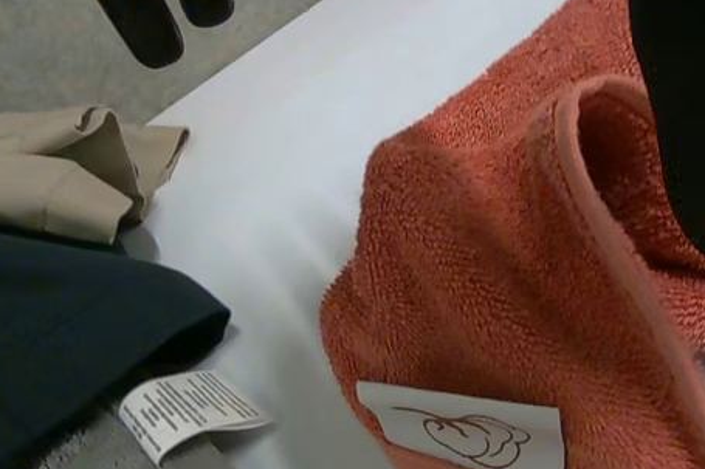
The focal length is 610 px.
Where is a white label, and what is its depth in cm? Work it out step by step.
Pixel: (183, 406)
Edges: (130, 431), (236, 392)
Apparent size = √((236 − 130)² + (431 − 392)²) = 113 px
Physical size ≈ 3.9 cm
Depth = focal length × physical size / apparent size = 610 × 3.9 / 113 = 21.1 cm
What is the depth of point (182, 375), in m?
0.238
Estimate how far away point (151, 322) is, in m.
0.236
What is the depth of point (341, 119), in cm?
38.5
